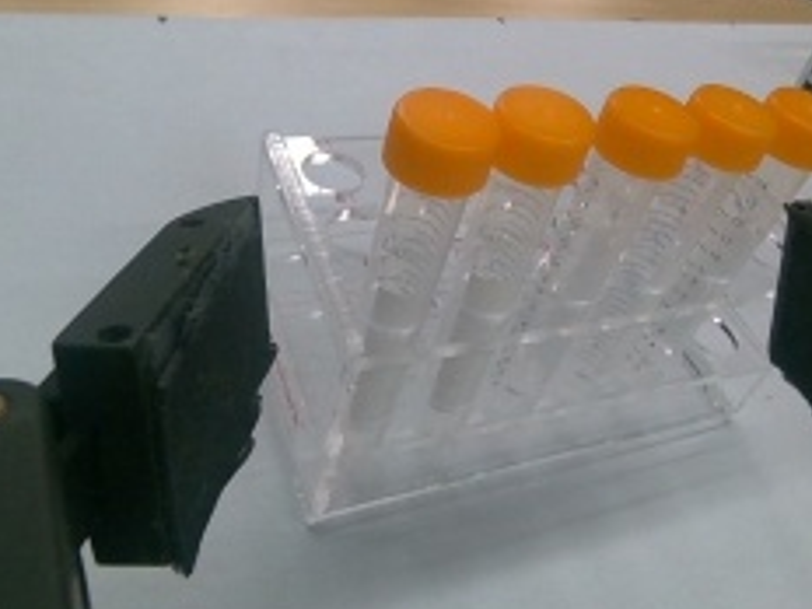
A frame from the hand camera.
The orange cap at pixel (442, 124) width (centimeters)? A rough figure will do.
2
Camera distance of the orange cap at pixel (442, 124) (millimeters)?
139
